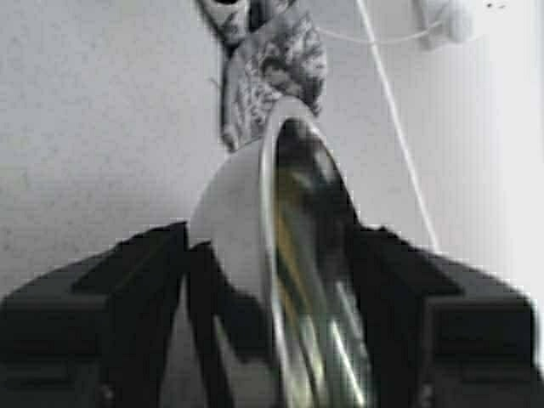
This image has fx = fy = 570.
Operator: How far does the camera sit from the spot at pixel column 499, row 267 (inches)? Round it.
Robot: Approximately 36 inches
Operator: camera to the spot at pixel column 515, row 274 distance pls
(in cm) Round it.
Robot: Approximately 94 centimeters
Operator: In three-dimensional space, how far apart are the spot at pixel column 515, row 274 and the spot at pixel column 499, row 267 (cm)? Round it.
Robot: Approximately 4 centimeters
